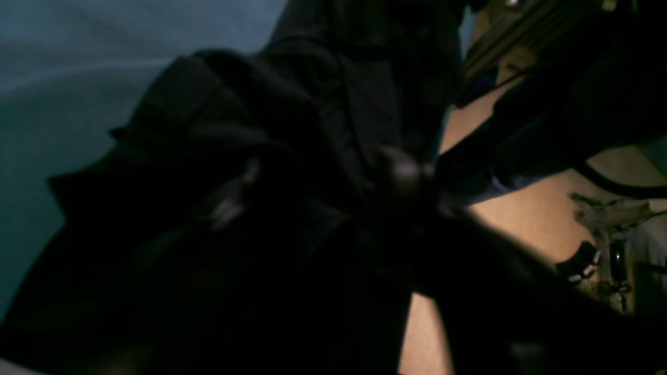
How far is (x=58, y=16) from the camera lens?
0.17m

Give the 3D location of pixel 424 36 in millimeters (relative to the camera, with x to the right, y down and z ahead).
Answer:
(86, -154, 282)

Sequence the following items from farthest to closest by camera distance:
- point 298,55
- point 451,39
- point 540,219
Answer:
point 540,219 > point 451,39 > point 298,55

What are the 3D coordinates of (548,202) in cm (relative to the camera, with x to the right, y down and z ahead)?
(116.9, 6.6, 156.7)

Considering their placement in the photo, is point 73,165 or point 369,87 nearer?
point 73,165

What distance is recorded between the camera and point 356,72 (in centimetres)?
22.1

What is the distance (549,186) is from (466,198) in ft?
3.09

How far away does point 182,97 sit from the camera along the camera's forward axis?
13.9 centimetres

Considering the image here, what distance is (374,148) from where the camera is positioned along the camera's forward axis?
0.682ft

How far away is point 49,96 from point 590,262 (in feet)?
6.64

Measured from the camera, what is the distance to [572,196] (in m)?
1.67

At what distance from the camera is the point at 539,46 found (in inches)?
25.09

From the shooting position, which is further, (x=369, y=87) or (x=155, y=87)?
(x=369, y=87)

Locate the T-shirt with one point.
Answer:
(201, 104)

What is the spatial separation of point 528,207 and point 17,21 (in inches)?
70.56

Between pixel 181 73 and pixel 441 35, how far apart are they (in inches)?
10.35

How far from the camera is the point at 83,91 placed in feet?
0.54

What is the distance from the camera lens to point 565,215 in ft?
5.20

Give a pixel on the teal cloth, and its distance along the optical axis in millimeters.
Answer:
(68, 67), 166 millimeters
